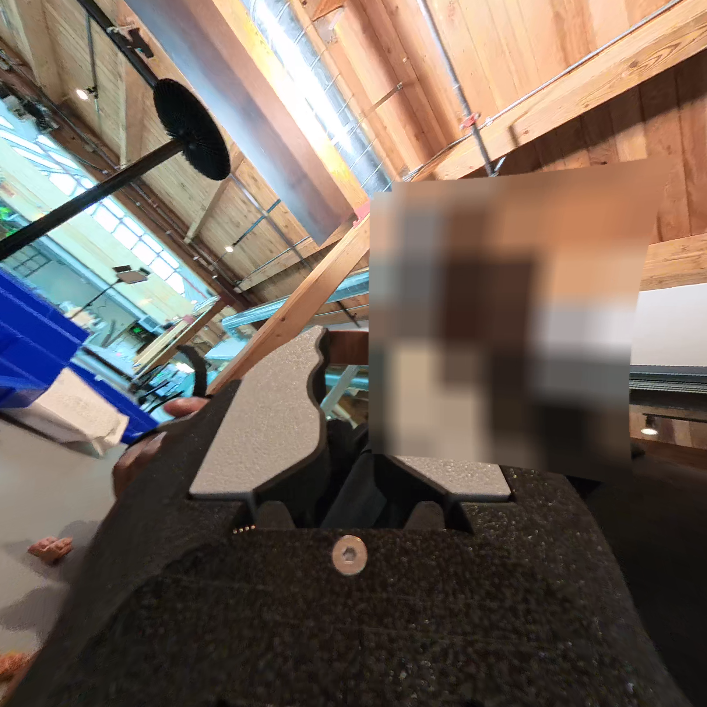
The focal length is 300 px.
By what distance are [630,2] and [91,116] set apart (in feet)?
19.762

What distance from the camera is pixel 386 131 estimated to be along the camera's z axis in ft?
7.838

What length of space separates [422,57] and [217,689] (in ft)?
9.325

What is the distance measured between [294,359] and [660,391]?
2.738m

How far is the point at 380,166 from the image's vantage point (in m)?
1.850

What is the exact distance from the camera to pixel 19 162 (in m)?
4.321

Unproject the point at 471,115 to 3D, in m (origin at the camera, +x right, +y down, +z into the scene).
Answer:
(0.632, -1.278, 1.589)

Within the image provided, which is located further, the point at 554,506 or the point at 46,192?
the point at 46,192

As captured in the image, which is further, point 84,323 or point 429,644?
point 84,323

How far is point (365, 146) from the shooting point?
1.799m

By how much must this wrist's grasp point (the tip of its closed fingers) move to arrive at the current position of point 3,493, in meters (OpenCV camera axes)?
(-0.248, 0.111, 0.069)

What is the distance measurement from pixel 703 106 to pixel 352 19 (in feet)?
6.931

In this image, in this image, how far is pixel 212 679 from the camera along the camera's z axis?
0.123 feet

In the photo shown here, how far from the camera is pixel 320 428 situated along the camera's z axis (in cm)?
7.6

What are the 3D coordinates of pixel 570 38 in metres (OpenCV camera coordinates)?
(1.158, -1.685, 1.584)

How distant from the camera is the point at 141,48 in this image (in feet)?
9.172

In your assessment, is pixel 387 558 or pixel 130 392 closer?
pixel 387 558

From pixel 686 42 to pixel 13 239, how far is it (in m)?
2.715

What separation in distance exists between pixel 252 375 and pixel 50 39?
6248mm

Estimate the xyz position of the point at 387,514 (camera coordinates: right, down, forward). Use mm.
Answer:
(38, 180, 333)

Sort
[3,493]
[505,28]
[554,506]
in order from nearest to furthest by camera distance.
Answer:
[554,506] < [3,493] < [505,28]

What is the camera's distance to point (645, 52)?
127.9 centimetres

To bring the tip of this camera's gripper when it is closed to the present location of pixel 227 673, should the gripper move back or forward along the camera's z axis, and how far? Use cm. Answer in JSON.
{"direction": "back", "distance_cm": 10.5}

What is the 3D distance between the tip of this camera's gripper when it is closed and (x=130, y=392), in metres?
4.965

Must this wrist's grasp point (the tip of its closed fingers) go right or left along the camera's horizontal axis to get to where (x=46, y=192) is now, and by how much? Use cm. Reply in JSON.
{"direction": "left", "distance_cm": 463.1}

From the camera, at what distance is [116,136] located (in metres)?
4.208

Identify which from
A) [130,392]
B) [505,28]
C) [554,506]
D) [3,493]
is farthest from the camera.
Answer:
[130,392]
